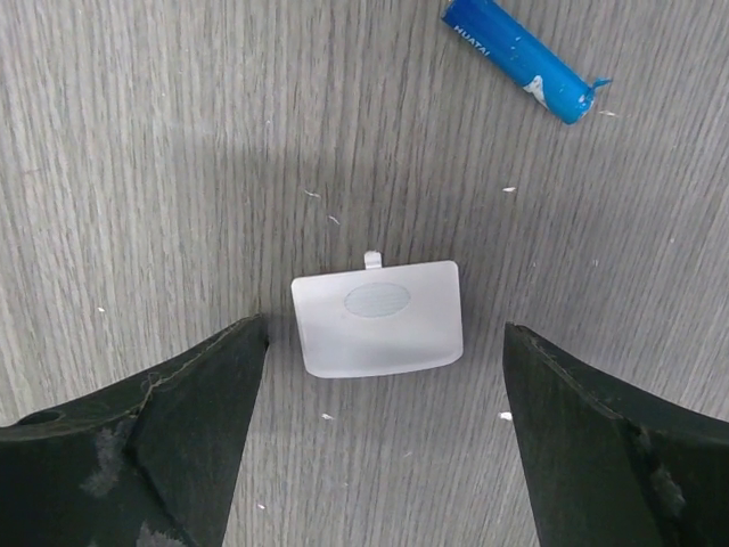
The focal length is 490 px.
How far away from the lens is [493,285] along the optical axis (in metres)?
0.148

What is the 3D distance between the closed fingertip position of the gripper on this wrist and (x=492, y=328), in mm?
36

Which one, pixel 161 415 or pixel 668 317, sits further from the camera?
pixel 668 317

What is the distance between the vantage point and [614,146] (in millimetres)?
131

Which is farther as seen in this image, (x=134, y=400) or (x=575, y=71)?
(x=575, y=71)

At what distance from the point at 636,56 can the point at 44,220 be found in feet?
0.538

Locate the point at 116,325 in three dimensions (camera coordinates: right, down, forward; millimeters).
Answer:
(-75, 16, 153)

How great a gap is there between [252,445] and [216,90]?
116mm

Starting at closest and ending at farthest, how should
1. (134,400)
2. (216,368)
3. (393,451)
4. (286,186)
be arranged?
1. (134,400)
2. (216,368)
3. (286,186)
4. (393,451)

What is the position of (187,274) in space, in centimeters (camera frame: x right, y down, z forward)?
(-5.1, 0.0, 14.6)

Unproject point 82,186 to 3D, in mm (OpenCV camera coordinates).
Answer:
(-75, -23, 136)

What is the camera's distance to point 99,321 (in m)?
0.153

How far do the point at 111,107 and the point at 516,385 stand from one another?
0.127 meters

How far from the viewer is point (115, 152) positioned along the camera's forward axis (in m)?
0.132

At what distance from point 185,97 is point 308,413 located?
0.340 feet

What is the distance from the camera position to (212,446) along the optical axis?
109mm

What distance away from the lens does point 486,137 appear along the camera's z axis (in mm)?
130

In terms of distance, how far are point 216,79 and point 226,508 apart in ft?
0.345

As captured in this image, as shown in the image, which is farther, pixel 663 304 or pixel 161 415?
pixel 663 304

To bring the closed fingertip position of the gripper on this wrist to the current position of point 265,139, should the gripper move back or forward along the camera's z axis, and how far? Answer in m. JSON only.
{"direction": "back", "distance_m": 0.019}

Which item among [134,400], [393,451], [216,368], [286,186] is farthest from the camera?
[393,451]

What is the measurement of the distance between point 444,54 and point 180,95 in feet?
0.221

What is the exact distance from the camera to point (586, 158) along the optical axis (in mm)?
133

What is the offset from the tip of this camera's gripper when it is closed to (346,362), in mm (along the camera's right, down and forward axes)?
(-10, 10, 1)

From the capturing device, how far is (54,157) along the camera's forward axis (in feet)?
0.436

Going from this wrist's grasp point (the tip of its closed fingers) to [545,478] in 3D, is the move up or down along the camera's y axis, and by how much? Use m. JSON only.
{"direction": "down", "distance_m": 0.027}

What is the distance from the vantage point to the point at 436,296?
143 mm
